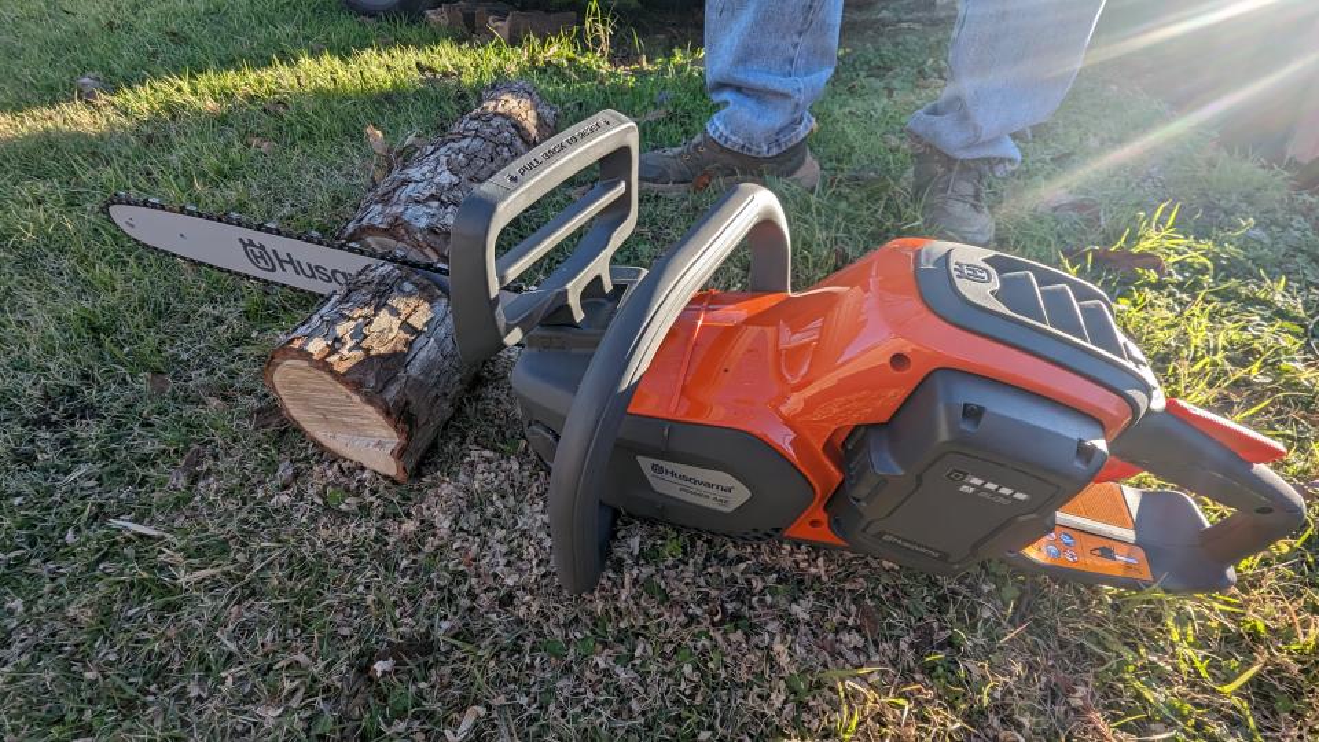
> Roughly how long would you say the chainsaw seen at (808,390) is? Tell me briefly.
Looks like 75.6 cm.
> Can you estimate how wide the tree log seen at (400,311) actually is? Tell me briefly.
About 12.6 cm, judging by the image.
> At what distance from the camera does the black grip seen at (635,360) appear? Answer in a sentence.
It's 41.2 cm away.
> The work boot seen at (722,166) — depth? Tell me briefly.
93.0 cm from the camera.
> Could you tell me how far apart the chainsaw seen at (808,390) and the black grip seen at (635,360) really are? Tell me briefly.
Around 13.0 cm, point to point.
